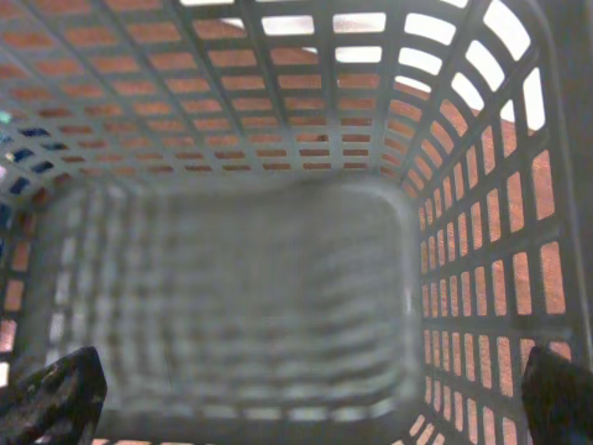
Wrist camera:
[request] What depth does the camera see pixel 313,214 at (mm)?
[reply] Pixel 313,214 sits about 368 mm away.
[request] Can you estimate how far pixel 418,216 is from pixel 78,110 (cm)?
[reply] ~27.4 cm
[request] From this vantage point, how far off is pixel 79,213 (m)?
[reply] I'd say 0.402 m.
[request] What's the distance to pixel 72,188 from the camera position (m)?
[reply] 0.401 m, roughly.
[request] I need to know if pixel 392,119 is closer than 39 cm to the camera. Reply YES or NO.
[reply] YES.
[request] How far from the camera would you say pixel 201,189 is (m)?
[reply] The camera is 0.387 m from pixel 201,189.
